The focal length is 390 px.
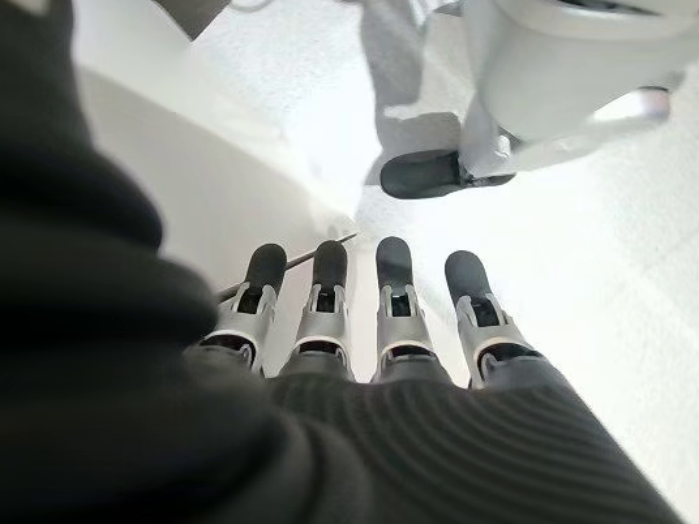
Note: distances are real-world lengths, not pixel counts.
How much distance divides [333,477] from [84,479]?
0.097ft

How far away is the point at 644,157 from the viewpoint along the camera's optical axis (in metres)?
0.518

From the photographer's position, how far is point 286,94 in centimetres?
57.4

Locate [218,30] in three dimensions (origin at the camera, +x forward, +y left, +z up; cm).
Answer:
(58.3, 20.2, 35.6)

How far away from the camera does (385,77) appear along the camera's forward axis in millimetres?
557

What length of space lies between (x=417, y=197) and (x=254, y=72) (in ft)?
1.025

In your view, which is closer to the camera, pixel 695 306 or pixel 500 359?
pixel 500 359

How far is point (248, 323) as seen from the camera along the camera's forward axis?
0.095 meters

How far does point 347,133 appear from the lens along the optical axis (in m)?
0.565

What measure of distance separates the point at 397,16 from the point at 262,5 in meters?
0.202

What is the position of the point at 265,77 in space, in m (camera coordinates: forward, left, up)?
(0.576, 0.127, 0.279)

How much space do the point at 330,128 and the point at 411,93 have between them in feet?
0.407

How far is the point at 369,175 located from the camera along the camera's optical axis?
0.563m

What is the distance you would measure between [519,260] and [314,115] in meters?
0.357

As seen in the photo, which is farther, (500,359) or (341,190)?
(341,190)

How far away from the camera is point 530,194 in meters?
0.538

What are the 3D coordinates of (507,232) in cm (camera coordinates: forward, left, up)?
(54.3, -21.6, 4.1)

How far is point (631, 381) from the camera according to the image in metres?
0.531

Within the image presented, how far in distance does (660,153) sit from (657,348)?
0.254m

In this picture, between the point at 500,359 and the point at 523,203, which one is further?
the point at 523,203

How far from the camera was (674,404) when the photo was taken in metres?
0.526
